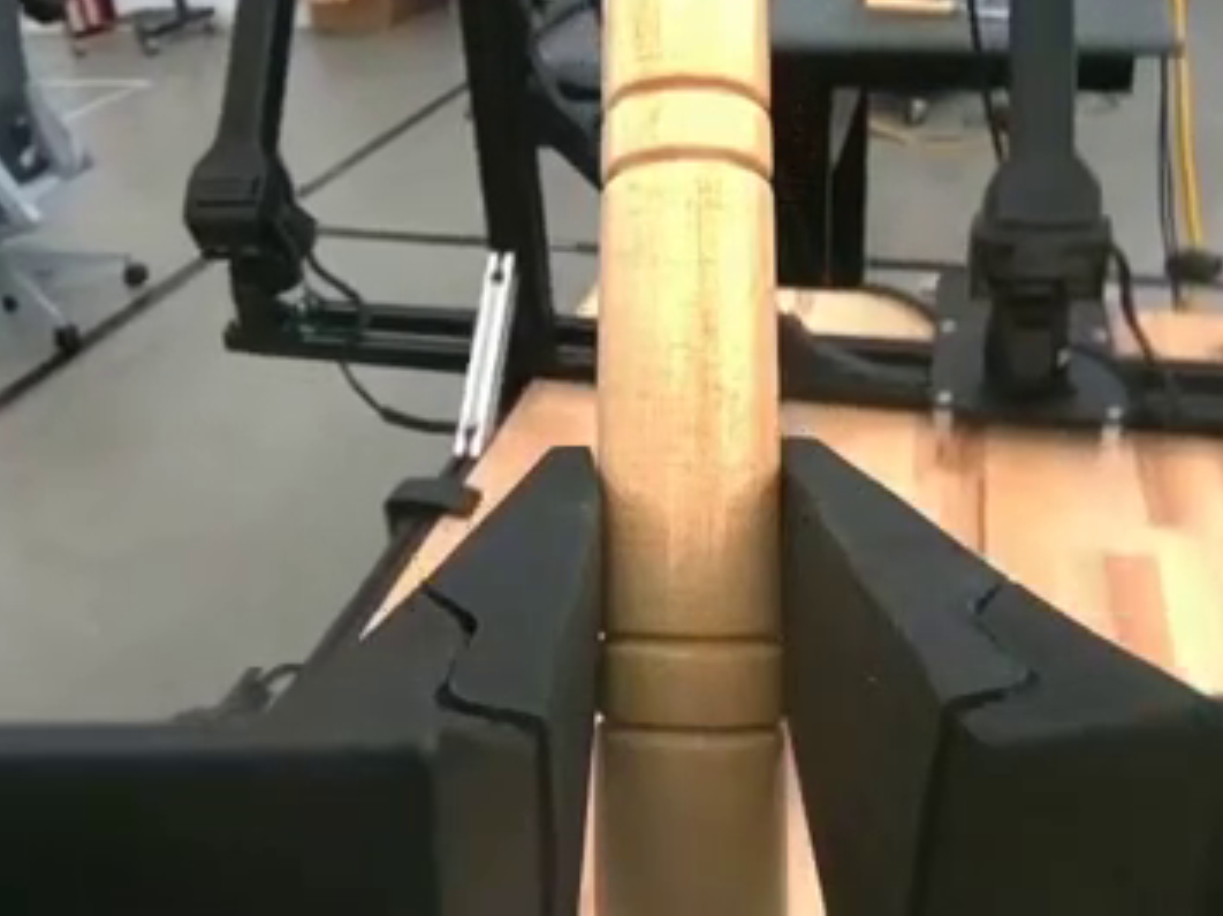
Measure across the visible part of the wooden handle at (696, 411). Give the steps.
Actual span ≈ 1.6 cm
Edge pixels: (599, 411), (775, 411)
Apparent span = 775 - 599 = 176 px
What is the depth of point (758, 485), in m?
0.096
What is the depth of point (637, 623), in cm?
9.3
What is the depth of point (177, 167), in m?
4.169
